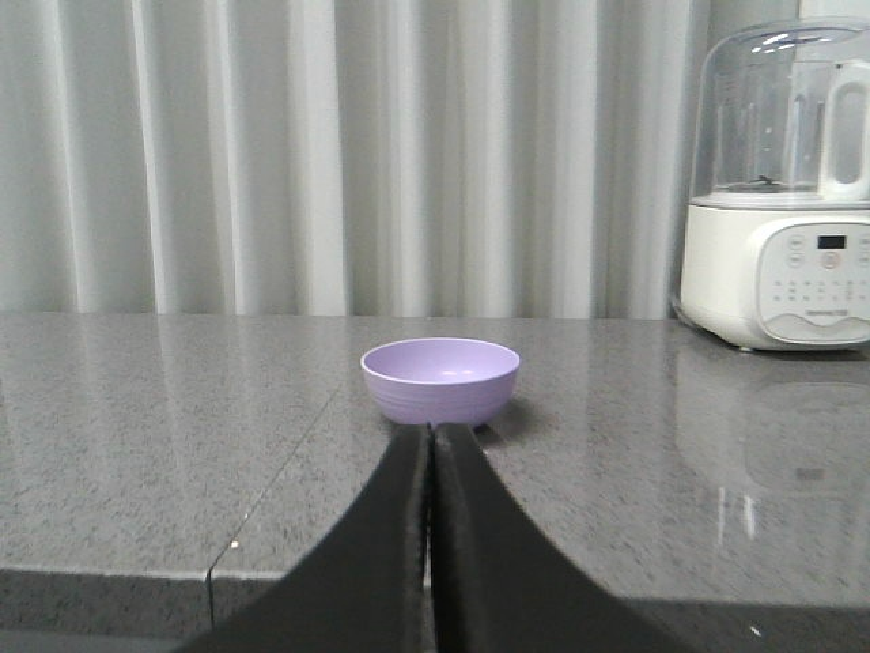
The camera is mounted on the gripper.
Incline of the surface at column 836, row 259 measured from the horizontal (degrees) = 88
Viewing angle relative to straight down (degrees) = 76
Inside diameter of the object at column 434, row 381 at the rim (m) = 0.127
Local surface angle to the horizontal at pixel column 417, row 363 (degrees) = 63
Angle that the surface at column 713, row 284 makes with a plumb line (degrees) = 1
